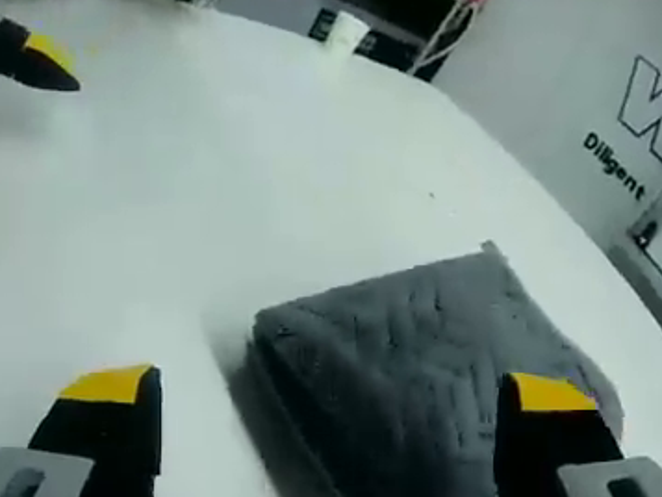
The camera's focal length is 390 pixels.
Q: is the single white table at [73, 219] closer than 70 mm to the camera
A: no
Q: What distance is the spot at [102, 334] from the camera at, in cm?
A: around 15.3 cm
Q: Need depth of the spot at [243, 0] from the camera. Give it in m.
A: around 2.224 m
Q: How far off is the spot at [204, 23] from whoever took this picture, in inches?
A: around 19.6 in
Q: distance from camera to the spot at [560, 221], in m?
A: around 0.740 m
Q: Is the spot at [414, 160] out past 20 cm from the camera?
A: yes
